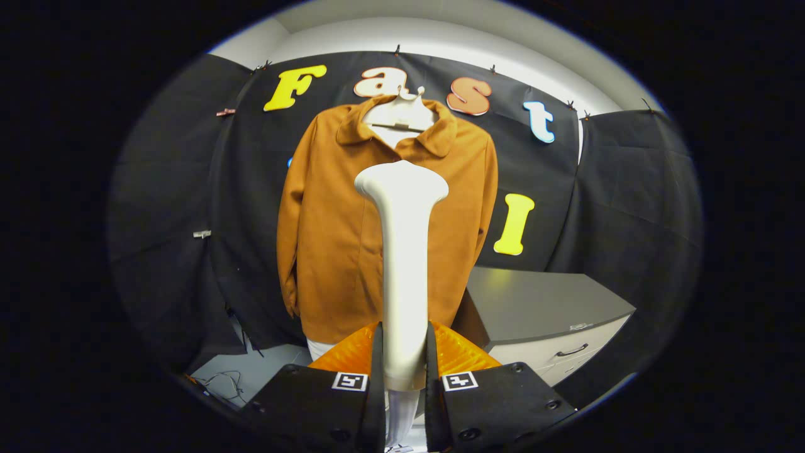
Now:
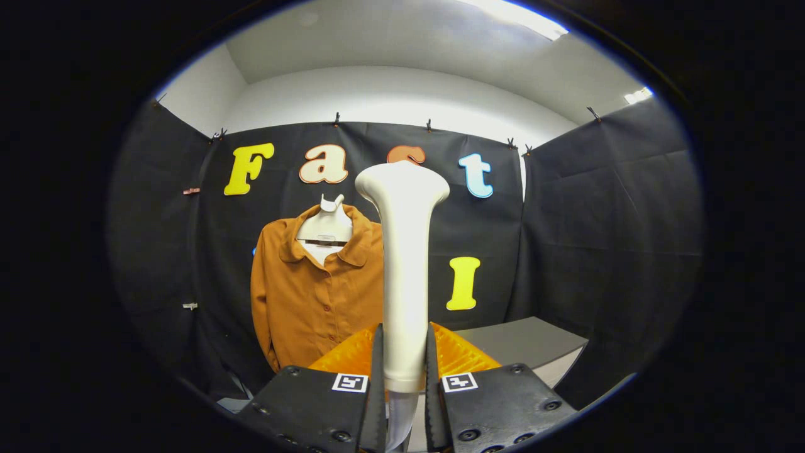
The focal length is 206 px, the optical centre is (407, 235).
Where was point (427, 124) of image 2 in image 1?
[492, 68]
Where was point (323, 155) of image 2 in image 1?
[382, 75]
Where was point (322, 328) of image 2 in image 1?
[374, 238]
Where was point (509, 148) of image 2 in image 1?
[569, 109]
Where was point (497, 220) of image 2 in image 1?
[555, 168]
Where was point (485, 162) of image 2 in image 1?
[548, 112]
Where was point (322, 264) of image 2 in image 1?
[394, 147]
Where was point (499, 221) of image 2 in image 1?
[556, 169]
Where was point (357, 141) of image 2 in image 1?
[419, 68]
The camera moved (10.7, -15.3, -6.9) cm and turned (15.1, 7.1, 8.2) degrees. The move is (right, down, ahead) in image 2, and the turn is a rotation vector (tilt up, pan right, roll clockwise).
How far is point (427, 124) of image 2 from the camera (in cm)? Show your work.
In image 1: (492, 68)
Lens distortion: too large to triangulate
Depth ≈ 101.9 cm
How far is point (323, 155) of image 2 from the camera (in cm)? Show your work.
In image 1: (382, 75)
Lens distortion: too large to triangulate
Depth ≈ 88.5 cm
